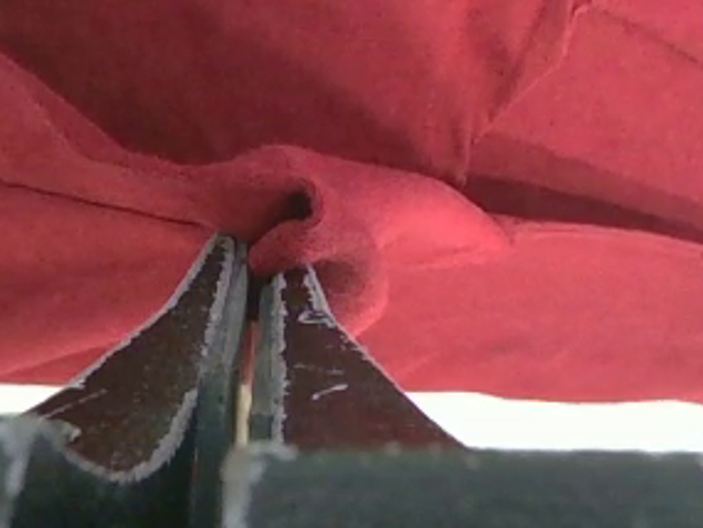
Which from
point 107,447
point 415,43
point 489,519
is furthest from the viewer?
point 415,43

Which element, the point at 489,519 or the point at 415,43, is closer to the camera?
the point at 489,519

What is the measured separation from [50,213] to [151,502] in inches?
7.79

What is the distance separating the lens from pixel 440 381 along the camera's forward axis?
1.556ft

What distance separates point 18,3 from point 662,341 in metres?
0.428

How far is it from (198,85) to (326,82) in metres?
0.044

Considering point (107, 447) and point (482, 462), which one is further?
point (107, 447)

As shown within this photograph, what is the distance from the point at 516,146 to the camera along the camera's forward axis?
374 mm

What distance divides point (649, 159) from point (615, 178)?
0.020 metres

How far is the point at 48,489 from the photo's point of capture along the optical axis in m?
0.040

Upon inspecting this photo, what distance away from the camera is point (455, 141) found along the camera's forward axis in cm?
34.6

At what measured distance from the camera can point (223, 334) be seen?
0.342 feet

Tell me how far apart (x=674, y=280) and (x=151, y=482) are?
1.568ft

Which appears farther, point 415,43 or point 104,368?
point 415,43

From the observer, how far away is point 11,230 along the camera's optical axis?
0.237m

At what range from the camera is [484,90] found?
0.337 meters

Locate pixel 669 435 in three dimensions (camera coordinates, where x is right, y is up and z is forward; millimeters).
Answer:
(212, -112, 674)

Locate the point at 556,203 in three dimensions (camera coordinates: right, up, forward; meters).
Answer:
(0.087, 0.027, 0.416)

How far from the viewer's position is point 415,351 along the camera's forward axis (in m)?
0.440

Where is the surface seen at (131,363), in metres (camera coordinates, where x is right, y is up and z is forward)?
(-0.021, -0.009, 0.094)

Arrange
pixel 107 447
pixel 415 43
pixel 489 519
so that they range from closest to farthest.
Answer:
1. pixel 489 519
2. pixel 107 447
3. pixel 415 43

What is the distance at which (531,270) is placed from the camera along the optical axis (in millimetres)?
431

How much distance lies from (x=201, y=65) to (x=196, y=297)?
0.165 meters
